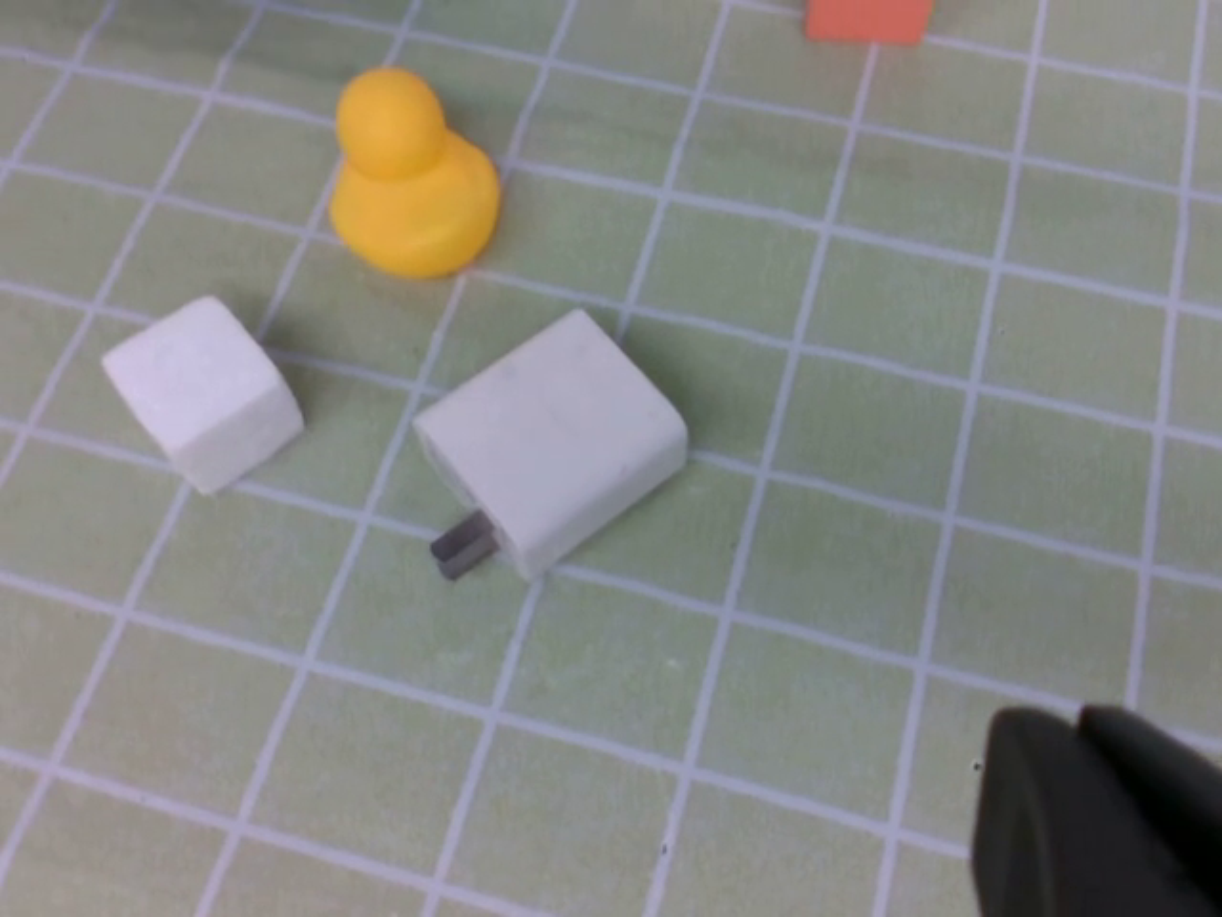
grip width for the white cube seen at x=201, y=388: 3.5 cm
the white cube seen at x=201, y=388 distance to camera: 29.4 cm
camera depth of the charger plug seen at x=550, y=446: 28.5 cm
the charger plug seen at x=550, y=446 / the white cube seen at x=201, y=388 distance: 9.0 cm
